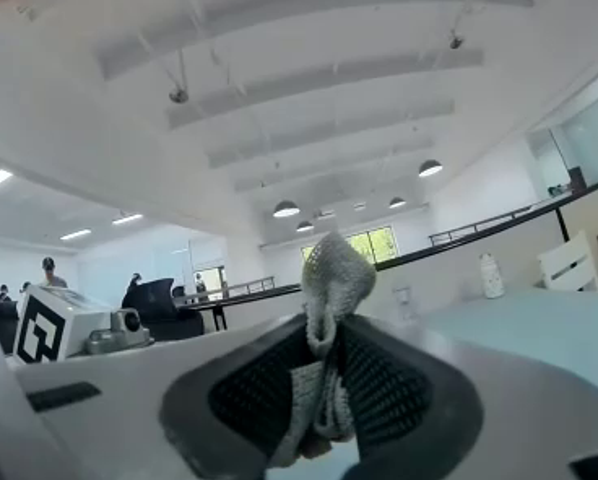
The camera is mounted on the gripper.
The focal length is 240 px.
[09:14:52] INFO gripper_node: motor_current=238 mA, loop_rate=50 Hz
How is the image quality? Bright but somewhat soft and blurry.
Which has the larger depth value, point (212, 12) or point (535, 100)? point (535, 100)
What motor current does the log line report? 238 mA
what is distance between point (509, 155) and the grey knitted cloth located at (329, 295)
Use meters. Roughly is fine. 5.2
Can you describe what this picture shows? A gripper pinches a light, textured cloth in a bright white room with ceiling beams, hanging lamps and people in the background.
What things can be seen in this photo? A gripper holding a cloth, a white box with a black marker, hanging lamps, a table, a white chair, a window and some people are in view.
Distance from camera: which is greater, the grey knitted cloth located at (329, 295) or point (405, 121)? point (405, 121)
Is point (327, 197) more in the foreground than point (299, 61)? No
